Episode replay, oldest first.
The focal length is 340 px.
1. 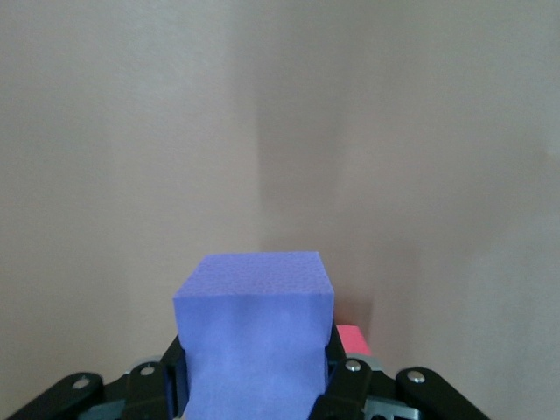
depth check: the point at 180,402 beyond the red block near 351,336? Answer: No.
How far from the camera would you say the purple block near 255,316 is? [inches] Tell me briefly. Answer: It's about 5.0 inches away.
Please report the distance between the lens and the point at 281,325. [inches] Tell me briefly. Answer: About 5.0 inches from the camera.
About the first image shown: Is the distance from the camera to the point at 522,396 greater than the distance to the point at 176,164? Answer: Yes.
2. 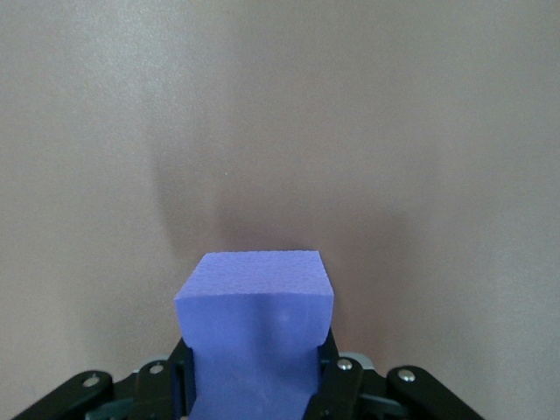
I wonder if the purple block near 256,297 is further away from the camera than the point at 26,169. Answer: No.
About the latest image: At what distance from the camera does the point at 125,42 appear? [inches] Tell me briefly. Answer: Its depth is about 6.2 inches.
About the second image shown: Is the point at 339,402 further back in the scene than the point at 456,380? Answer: No.
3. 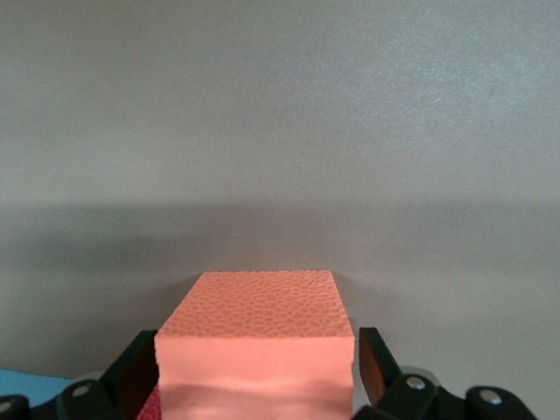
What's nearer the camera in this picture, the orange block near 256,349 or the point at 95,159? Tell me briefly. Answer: the orange block near 256,349
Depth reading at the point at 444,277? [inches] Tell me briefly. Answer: Roughly 6.0 inches.
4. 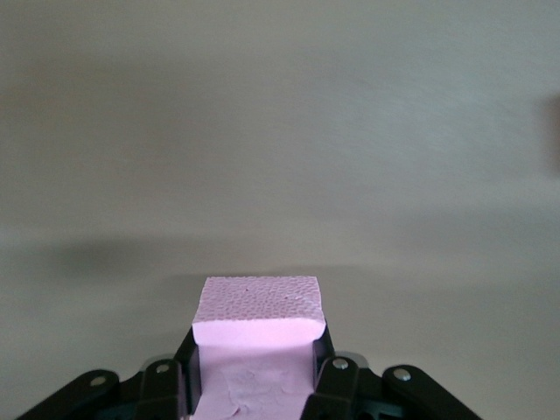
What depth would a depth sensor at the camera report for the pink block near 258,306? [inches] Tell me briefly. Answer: Roughly 5.6 inches from the viewpoint.
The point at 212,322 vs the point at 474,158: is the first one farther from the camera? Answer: No.
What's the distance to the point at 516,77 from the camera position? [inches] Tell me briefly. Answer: That's 9.8 inches.
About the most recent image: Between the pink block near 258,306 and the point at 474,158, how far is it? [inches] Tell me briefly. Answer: Close to 8.1 inches.
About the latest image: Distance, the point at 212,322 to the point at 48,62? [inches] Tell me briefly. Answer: That's roughly 9.4 inches.
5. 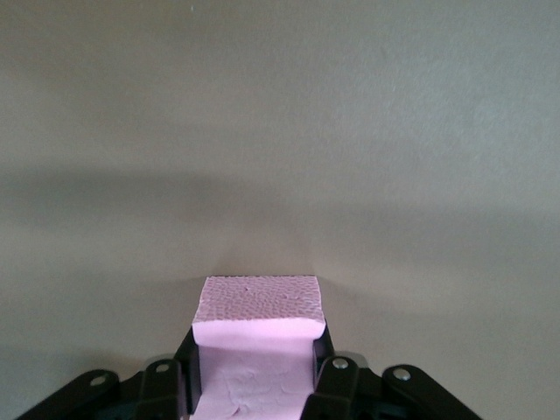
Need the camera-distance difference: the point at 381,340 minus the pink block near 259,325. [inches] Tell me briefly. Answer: By about 2.5 inches.
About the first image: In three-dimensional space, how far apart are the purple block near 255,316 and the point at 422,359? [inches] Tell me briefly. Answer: The distance is about 11.3 inches.
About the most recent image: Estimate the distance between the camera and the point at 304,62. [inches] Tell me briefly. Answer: The depth is 6.7 inches.
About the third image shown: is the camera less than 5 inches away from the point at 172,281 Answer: No.
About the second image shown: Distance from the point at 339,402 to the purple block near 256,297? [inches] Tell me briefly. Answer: Looks like 1.9 inches.
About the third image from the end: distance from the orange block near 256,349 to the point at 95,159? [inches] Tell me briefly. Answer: Roughly 4.3 inches in a straight line.
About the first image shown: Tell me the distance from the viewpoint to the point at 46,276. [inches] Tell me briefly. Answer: It's about 11.4 inches away.
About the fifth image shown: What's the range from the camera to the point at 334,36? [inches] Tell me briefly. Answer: It's 6.6 inches away.
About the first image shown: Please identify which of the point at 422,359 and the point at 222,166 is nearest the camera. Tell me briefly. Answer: the point at 222,166
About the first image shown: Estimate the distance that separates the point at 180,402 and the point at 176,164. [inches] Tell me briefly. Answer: I'd say 7.7 inches.
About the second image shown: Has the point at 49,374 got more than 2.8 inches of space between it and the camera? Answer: Yes.
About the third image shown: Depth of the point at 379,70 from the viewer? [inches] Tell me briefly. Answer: 5.5 inches, roughly.
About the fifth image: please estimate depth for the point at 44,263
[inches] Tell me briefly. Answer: The point at 44,263 sits about 7.4 inches away.
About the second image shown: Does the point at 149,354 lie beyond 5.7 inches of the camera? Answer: Yes.
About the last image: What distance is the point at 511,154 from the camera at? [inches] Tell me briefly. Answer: 7.1 inches.
